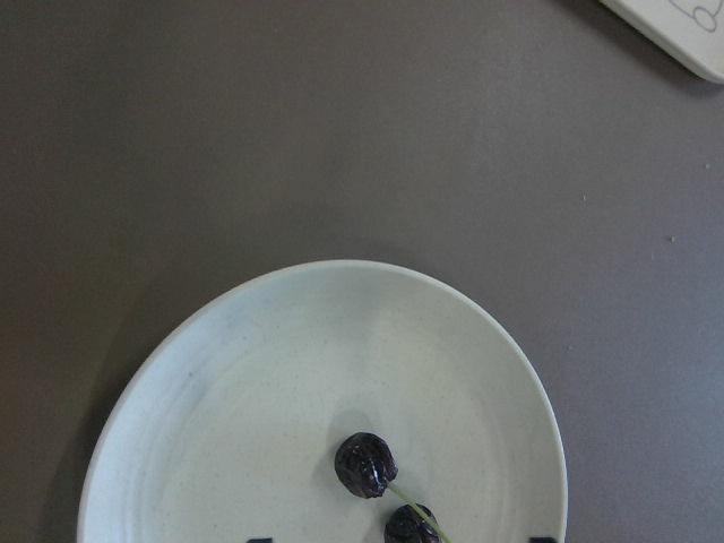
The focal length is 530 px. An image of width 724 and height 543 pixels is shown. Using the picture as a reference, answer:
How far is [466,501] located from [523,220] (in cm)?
14.1

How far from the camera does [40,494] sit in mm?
204

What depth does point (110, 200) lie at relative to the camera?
220 millimetres

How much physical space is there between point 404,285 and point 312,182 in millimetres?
65

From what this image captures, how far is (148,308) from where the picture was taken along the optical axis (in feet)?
0.721

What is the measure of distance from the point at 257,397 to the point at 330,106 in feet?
0.450

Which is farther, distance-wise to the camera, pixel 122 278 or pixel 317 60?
pixel 317 60

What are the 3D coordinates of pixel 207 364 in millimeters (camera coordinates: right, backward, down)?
(-63, -213, 37)

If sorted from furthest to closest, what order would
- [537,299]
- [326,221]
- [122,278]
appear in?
[537,299] → [326,221] → [122,278]

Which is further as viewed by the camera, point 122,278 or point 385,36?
point 385,36

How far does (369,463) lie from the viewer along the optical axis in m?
0.221

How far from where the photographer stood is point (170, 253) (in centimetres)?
22.4

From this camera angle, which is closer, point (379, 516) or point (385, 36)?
point (379, 516)

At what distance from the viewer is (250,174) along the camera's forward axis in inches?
9.29

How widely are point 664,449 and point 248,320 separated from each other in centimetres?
23.5

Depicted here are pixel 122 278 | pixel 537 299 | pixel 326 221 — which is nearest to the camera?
pixel 122 278

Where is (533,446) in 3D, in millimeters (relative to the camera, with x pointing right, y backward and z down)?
(78, -242, 79)

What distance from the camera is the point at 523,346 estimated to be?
0.875 ft

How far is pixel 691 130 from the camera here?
0.307m

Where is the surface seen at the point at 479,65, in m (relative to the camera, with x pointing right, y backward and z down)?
(0.060, -0.272, -0.108)

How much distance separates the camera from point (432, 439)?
244 mm

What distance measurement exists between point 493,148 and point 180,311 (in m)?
0.172
